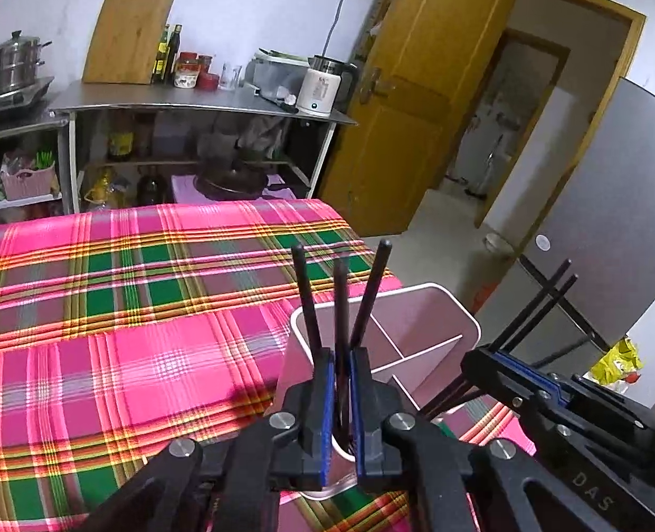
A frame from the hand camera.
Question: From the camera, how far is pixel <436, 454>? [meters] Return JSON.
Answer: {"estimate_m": 0.06}

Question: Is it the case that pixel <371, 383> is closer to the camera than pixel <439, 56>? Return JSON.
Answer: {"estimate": true}

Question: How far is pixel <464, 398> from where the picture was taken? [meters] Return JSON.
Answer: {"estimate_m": 0.18}

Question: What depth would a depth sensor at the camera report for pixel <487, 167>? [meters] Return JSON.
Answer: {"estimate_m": 3.49}

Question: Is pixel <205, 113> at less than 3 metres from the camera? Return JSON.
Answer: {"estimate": true}

